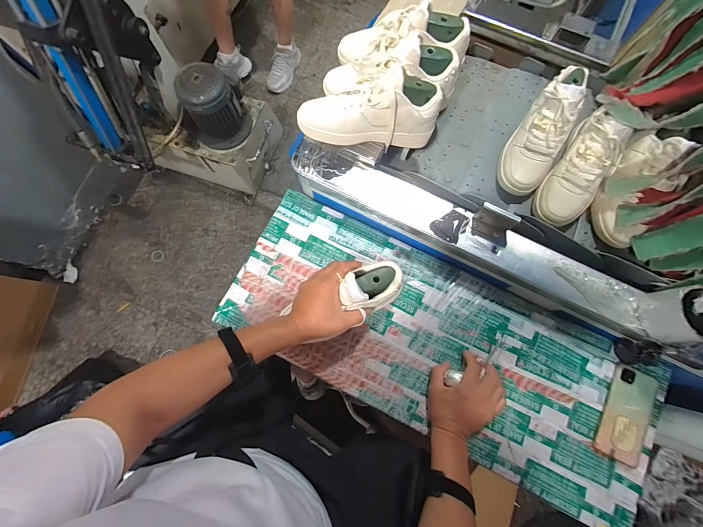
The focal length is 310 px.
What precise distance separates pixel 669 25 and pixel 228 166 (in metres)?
1.25

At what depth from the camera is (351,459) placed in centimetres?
56.2

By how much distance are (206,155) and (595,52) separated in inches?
47.94

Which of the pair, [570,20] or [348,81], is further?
[570,20]

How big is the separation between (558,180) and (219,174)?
1189 millimetres

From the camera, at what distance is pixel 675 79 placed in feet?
1.70

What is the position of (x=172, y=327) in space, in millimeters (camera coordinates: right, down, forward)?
(-743, 267, 1287)

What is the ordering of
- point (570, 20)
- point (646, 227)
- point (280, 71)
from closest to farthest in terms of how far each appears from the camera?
point (646, 227) < point (570, 20) < point (280, 71)

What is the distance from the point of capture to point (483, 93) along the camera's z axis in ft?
2.35

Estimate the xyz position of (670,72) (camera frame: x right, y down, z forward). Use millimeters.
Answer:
(548, -328, 533)

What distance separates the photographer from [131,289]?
1323mm

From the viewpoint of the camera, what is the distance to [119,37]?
862 millimetres

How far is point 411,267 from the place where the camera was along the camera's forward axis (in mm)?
642

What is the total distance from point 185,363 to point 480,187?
2.056 feet

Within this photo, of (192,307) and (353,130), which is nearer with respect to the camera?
(353,130)

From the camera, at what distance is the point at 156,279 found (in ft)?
4.33

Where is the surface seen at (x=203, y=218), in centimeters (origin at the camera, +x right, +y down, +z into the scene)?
(-67.5, -20.7, 141.9)

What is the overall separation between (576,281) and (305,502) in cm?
57.3

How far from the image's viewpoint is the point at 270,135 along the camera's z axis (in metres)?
1.34

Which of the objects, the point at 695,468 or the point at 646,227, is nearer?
the point at 646,227

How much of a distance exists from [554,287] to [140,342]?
1450mm

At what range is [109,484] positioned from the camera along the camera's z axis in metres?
0.29

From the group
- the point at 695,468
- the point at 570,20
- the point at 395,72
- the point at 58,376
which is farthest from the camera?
the point at 58,376
